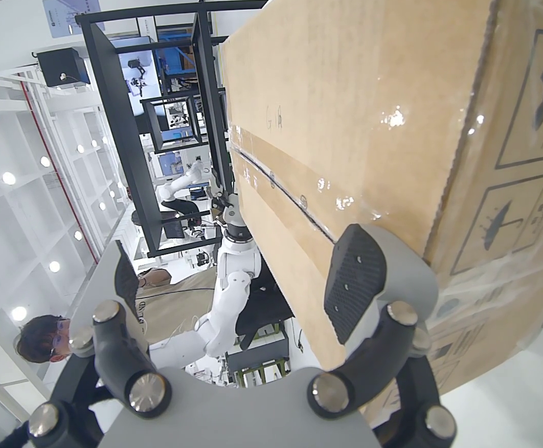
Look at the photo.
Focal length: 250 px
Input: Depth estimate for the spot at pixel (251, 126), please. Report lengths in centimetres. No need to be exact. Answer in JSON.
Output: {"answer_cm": 23}
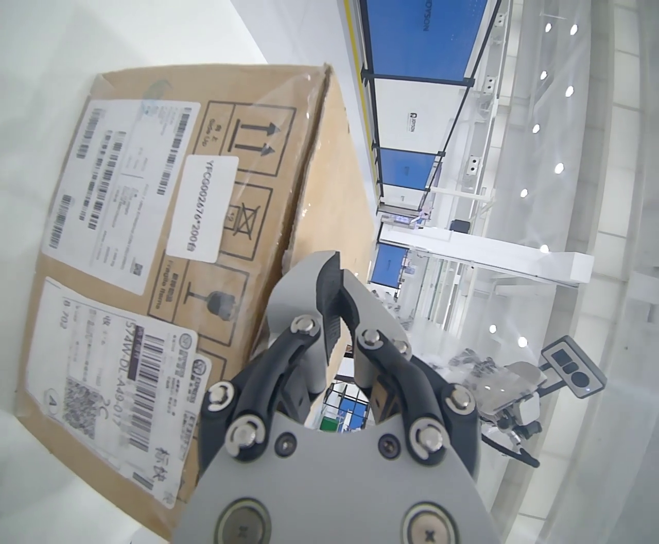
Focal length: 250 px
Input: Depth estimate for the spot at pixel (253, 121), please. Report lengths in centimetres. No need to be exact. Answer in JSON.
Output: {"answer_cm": 11}
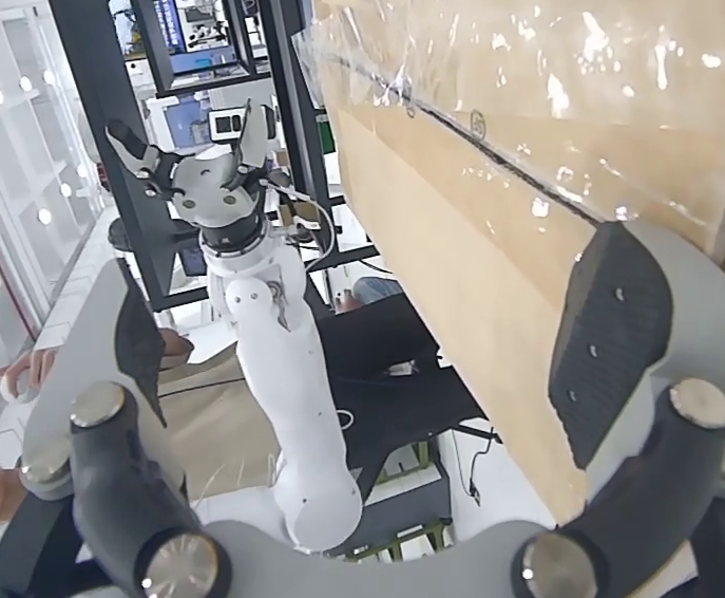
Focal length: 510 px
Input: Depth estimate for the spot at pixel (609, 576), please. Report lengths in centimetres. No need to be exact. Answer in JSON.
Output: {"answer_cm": 6}
